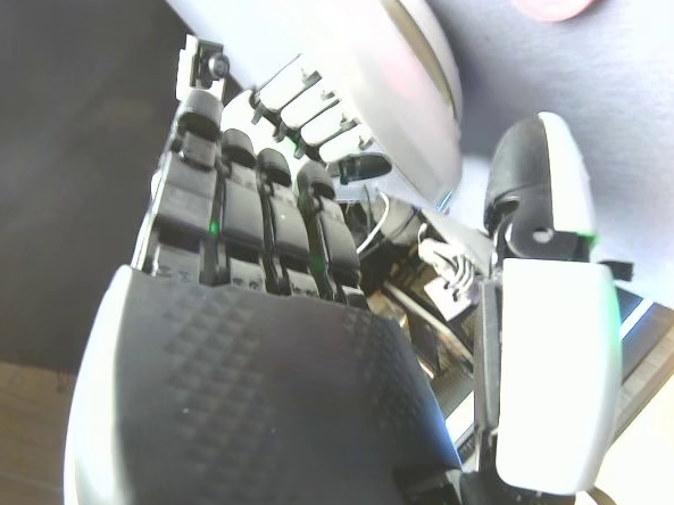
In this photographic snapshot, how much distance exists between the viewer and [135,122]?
35.57 inches

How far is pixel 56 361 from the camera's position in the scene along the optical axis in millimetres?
1102

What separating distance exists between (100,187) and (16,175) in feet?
0.527

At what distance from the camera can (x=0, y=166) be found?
0.790 meters

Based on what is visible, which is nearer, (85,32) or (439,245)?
(85,32)

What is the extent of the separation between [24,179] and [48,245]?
0.175 meters

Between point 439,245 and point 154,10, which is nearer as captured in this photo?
point 154,10

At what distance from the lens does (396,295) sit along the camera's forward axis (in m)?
2.102

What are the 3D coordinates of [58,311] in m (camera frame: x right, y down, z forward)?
(-0.756, 0.159, 1.028)

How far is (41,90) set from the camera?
2.521 ft

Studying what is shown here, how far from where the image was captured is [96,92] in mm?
825

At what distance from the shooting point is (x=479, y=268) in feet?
3.516

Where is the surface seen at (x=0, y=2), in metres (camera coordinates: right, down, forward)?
(-0.581, -0.431, 0.674)

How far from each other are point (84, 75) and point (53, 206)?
11.96 inches

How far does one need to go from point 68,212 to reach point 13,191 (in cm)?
11.4

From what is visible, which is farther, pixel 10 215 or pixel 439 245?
pixel 439 245

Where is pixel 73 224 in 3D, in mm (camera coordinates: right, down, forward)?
(-642, -67, 938)

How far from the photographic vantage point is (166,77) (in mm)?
889

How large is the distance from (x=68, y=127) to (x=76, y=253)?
0.320m

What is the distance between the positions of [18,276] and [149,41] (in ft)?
2.091

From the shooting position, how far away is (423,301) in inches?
77.70
